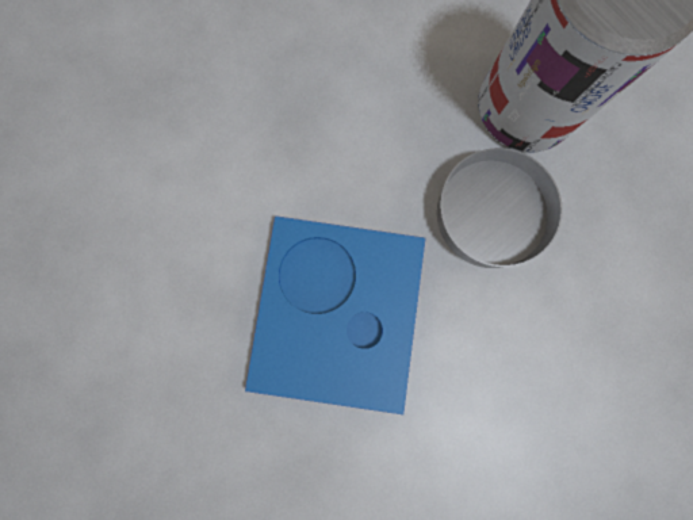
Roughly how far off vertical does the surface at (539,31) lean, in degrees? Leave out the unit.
0
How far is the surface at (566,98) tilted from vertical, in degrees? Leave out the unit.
0
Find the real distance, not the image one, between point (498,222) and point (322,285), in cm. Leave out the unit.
11.8
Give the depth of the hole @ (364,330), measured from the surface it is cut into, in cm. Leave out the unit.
0.7
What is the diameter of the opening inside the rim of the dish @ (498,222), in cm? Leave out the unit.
7.2
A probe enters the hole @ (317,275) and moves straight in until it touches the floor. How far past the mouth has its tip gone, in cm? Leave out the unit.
0.5
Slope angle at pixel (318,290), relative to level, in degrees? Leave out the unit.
0
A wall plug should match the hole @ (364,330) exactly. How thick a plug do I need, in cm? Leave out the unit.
2.2
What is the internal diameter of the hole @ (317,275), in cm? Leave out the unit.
4.8
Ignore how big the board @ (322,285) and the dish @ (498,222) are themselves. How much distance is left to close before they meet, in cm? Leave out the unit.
1.1
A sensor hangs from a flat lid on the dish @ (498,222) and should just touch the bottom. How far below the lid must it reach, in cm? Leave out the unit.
1.6
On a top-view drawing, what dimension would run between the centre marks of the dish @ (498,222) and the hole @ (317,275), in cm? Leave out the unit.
11.8
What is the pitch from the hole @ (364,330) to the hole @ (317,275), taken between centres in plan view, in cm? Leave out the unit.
4.4
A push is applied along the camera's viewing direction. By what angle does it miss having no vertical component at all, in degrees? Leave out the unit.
82
